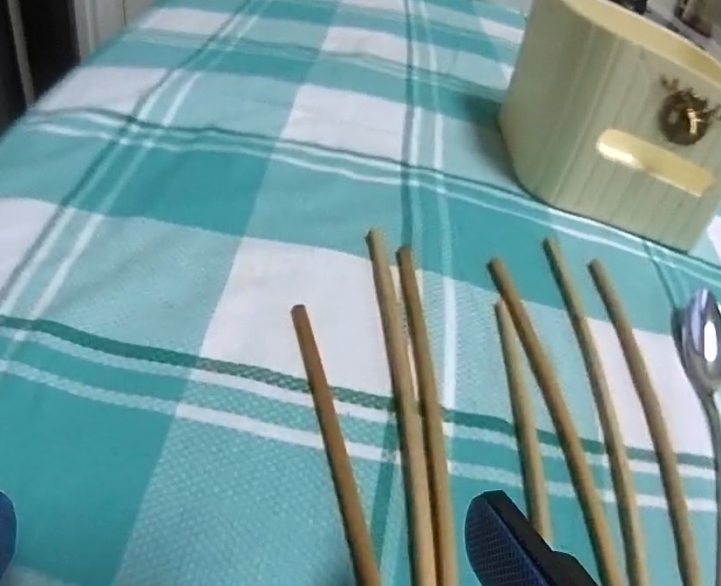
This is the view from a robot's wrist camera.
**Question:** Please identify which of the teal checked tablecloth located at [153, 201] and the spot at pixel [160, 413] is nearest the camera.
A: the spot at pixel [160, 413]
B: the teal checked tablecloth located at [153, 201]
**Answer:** A

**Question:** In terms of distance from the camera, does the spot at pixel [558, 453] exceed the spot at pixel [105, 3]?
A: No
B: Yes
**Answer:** A

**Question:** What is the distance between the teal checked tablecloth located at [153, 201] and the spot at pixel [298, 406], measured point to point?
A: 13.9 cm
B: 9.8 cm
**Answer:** A

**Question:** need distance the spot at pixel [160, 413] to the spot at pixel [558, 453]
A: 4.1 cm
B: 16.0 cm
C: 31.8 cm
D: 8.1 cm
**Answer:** B

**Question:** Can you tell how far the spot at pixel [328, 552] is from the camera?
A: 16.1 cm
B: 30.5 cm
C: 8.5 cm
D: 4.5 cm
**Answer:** A

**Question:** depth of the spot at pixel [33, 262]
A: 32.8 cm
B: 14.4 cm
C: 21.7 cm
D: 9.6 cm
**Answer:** C

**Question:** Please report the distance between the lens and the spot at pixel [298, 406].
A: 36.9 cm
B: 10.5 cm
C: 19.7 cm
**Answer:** C

